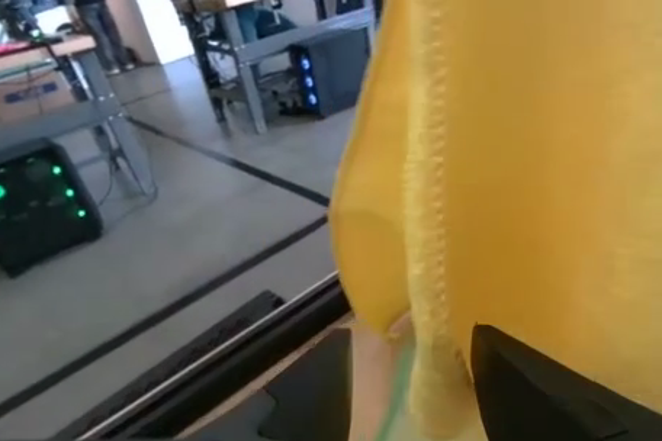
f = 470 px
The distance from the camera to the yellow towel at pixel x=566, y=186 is 4 in.
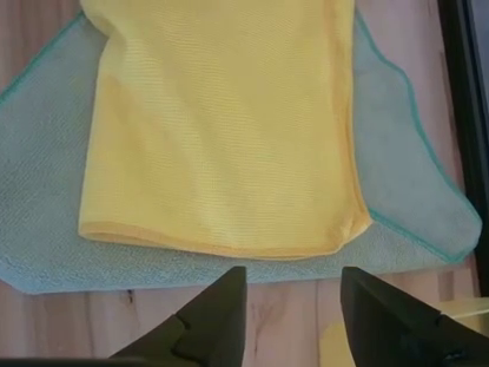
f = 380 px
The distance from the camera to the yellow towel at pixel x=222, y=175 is 9 in.
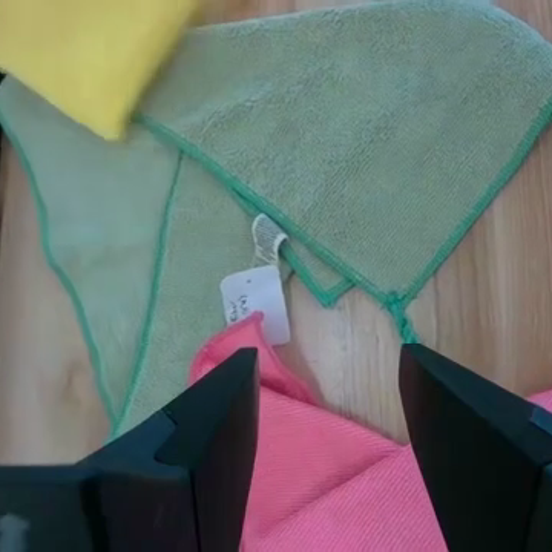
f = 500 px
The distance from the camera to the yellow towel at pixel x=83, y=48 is 11 in.
